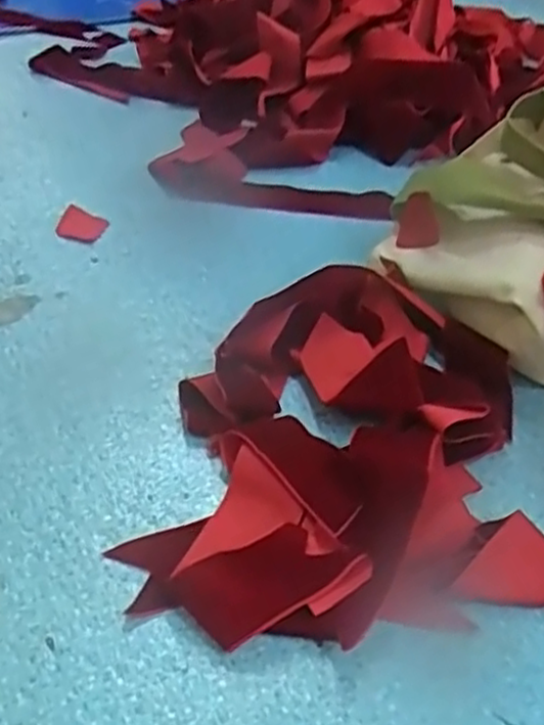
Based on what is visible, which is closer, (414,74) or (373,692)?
(373,692)

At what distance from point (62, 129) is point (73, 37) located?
0.225 m

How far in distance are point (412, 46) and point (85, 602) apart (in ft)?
1.794

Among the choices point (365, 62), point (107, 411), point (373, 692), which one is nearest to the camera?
point (373, 692)

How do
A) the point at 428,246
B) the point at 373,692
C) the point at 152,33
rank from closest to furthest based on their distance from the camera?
the point at 373,692, the point at 428,246, the point at 152,33

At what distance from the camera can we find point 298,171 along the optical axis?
641 millimetres

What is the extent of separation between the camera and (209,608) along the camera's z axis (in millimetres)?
314

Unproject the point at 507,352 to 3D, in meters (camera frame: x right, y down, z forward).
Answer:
(0.133, -0.005, 0.438)

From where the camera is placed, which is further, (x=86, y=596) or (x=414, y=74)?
(x=414, y=74)

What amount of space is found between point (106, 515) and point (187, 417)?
0.074 meters

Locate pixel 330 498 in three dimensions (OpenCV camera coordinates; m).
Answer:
(0.028, 0.064, 0.359)

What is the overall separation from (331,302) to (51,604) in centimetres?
23.2

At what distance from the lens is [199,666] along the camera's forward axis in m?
0.304

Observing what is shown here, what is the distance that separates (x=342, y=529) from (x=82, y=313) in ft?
0.742

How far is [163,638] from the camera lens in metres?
0.310

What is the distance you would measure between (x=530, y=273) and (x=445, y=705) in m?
0.236

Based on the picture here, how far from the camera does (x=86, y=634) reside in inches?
12.15

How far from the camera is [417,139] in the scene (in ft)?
2.147

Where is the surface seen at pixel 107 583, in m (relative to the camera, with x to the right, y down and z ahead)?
(-0.072, 0.097, 0.328)

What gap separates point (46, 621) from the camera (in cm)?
31.2

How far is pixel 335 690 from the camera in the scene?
0.987 feet

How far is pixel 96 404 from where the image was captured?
413 mm

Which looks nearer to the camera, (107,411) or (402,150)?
(107,411)
